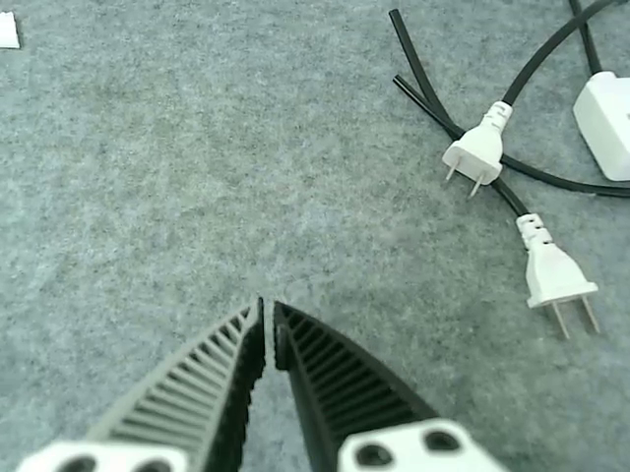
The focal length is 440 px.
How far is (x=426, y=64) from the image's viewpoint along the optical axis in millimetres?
237

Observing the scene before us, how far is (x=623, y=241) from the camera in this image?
7.64 inches

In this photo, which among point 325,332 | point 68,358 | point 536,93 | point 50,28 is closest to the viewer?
point 325,332

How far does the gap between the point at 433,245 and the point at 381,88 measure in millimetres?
91

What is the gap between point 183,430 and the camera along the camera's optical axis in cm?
7.9

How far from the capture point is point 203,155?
0.218 metres

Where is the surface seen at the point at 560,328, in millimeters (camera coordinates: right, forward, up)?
(100, 179, -37)

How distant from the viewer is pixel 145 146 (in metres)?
0.221

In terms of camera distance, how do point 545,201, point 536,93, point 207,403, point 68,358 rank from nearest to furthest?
point 207,403 → point 68,358 → point 545,201 → point 536,93

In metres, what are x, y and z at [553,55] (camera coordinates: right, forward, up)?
(0.128, 0.238, 0.097)

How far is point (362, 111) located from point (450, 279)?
0.315ft

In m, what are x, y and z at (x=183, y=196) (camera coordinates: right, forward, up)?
(-0.061, 0.209, 0.019)

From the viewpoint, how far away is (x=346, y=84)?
0.234 m

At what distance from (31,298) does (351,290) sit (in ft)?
0.448

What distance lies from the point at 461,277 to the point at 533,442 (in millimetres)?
66

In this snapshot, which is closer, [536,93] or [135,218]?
[135,218]

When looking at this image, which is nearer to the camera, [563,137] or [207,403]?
[207,403]

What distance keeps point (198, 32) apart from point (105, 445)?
0.233 m

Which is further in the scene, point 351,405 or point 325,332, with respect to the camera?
point 325,332

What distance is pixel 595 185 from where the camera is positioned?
0.663ft

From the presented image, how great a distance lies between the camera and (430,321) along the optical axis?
182 mm

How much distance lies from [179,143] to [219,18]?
86mm

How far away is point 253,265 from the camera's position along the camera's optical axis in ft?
0.637
